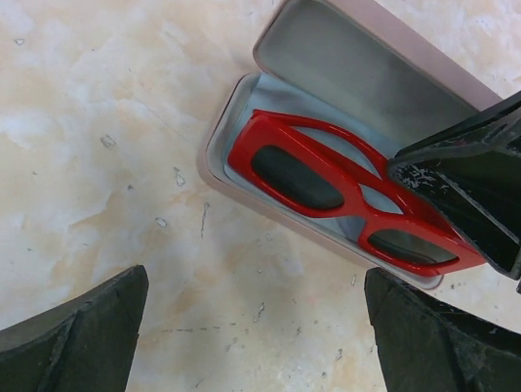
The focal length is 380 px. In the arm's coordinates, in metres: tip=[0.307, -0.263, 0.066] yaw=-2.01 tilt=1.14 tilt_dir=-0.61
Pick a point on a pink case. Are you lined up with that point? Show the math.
Pink case: pixel (334, 20)
Where the gripper would land if lowered vertically: (223, 288)
Offset right in the image ≈ 0.023 m
Offset up in the image ≈ 0.101 m
Image right, in the arm's axes = (cos(yaw), sin(yaw)) = (cos(-2.01), sin(-2.01)) = (-0.425, -0.905)
Image up, in the arm's axes = (-sin(yaw), cos(yaw)) = (0.905, -0.425)
Move = offset right · image right + offset up · image up = 0.023 · (-0.425, -0.905) + 0.101 · (0.905, -0.425) = (0.082, -0.064) m
Goal = tip + move = (0.307, -0.263) + (0.082, -0.064) = (0.389, -0.327) m
Length of the move = √(0.082² + (-0.064)²) = 0.104 m
Lined up (within 0.02 m)? 0.104 ≥ 0.02, so no
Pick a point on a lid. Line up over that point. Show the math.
Lid: pixel (337, 46)
Where the gripper would land if lowered vertically: (223, 288)
Offset right in the image ≈ 0.032 m
Offset up in the image ≈ 0.100 m
Image right, in the arm's axes = (cos(yaw), sin(yaw)) = (cos(-2.01), sin(-2.01)) = (-0.425, -0.905)
Image up, in the arm's axes = (-sin(yaw), cos(yaw)) = (0.905, -0.425)
Move = offset right · image right + offset up · image up = 0.032 · (-0.425, -0.905) + 0.100 · (0.905, -0.425) = (0.077, -0.071) m
Goal = tip + move = (0.307, -0.263) + (0.077, -0.071) = (0.384, -0.334) m
Length of the move = √(0.077² + (-0.071)²) = 0.105 m
Already lined up (within 0.02 m)? 0.105 ≥ 0.02, so no
